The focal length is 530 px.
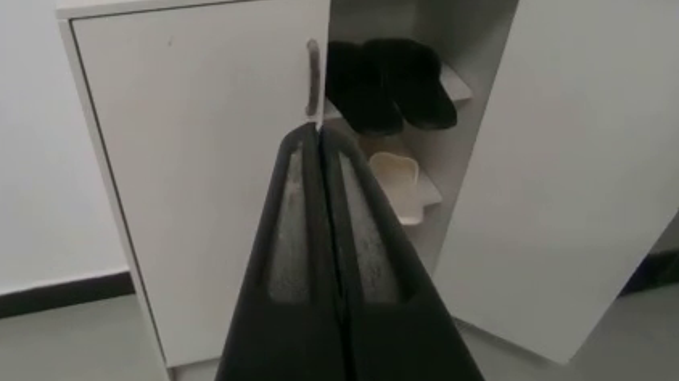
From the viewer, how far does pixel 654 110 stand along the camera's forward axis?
1.967 feet

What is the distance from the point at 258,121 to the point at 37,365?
731 millimetres

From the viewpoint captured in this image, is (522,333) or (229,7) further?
(522,333)

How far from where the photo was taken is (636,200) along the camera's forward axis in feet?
2.207

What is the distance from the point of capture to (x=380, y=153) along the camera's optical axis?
0.850m

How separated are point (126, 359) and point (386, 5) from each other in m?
0.779

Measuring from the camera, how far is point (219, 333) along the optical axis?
0.788 meters

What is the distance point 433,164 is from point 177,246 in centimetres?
43.0

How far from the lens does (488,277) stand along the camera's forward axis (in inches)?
33.37

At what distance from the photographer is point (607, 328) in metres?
1.146

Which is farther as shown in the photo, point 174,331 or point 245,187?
point 174,331

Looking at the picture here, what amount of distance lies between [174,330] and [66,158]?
0.326 m

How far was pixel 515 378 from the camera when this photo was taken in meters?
1.043

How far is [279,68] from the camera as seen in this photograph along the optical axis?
0.511 m

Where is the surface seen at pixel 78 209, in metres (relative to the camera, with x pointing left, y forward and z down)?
(0.456, 0.873, 0.034)

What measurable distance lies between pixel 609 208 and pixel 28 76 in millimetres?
787

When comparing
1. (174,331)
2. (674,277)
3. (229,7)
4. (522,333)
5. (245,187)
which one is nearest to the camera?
(229,7)

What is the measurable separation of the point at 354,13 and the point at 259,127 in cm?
35.0

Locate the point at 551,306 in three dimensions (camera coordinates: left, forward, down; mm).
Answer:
(-308, 833, 170)

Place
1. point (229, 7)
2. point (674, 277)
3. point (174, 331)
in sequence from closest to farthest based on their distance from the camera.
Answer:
point (229, 7), point (174, 331), point (674, 277)

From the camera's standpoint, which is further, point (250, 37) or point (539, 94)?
point (539, 94)

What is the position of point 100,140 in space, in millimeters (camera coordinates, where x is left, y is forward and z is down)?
(230, 480, -48)

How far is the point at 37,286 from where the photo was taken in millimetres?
961
